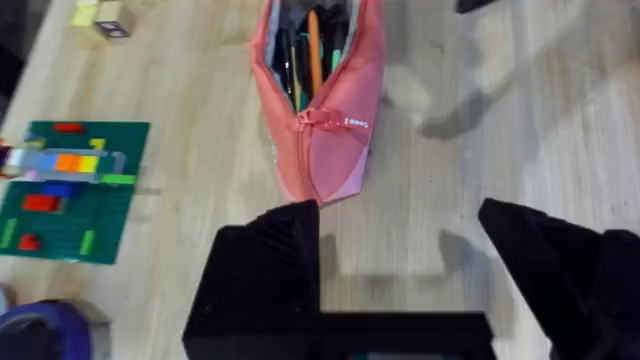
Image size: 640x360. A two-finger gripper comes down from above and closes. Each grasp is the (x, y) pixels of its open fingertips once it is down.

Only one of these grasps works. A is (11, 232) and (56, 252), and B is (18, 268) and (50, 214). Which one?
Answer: A

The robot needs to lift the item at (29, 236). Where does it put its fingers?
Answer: [[18, 253], [48, 230]]

